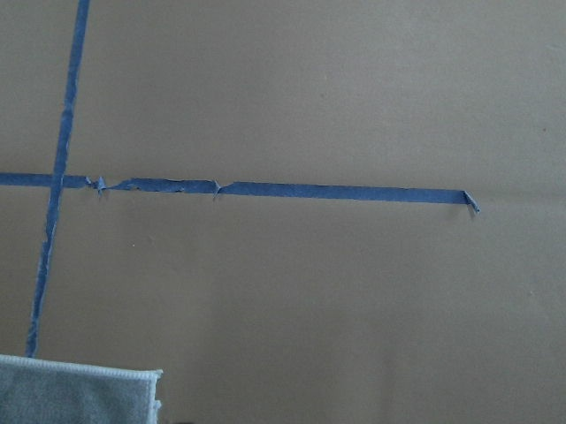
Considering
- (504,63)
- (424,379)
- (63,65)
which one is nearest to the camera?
(424,379)

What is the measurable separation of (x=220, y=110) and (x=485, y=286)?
23.3 centimetres

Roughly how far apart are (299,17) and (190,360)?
0.908 ft

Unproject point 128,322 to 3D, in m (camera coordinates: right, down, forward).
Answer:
(-0.113, 0.082, 0.298)

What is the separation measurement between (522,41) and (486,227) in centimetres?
14.8

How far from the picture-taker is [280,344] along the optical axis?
28.8cm

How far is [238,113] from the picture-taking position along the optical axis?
0.319 m

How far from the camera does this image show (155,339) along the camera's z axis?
0.968 feet

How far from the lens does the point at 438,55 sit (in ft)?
1.029

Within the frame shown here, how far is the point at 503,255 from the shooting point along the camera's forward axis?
0.286 meters

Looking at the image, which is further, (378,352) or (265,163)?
(265,163)

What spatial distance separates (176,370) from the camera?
0.953 ft

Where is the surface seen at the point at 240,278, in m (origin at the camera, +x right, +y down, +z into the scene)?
(-0.032, 0.050, 0.298)

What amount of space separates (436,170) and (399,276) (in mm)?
82

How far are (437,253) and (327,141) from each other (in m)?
0.113

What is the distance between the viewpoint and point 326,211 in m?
0.301

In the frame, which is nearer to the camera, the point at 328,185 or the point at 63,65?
the point at 328,185

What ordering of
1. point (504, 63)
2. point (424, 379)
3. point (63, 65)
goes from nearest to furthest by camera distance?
1. point (424, 379)
2. point (504, 63)
3. point (63, 65)

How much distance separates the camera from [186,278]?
30.1 cm

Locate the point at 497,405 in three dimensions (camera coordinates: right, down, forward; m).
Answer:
(0.142, 0.130, 0.271)

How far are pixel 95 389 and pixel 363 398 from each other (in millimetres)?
188

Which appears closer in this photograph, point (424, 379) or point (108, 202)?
point (424, 379)

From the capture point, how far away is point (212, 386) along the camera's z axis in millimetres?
287
